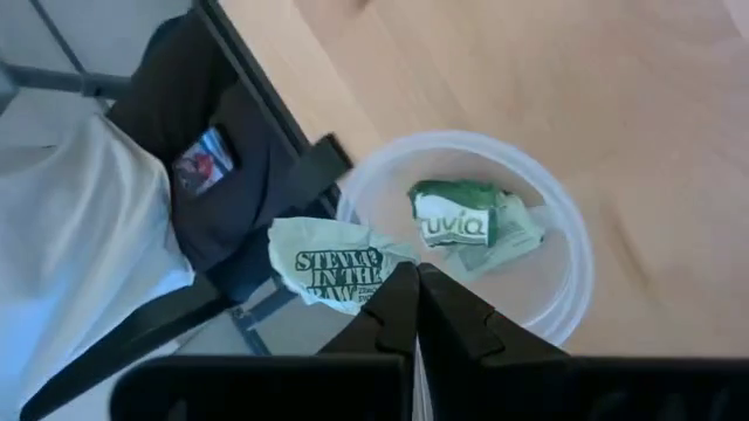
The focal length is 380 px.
The green packet at (x=453, y=205) — how wide is it in reality, in cm? Number only. 4.2
Length of the straight line joining the green-and-white packet at (x=334, y=259) and the green packet at (x=453, y=205), in cm? Number only. 9.5
